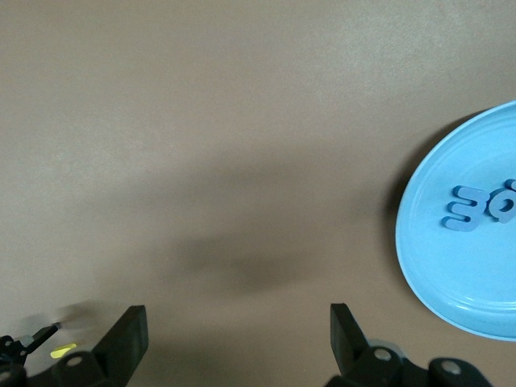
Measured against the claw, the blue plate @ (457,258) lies right.
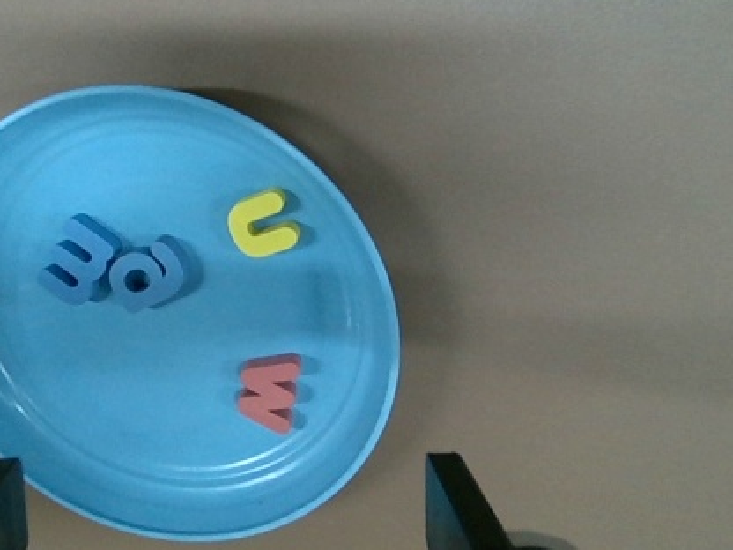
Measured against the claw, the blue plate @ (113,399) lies left.
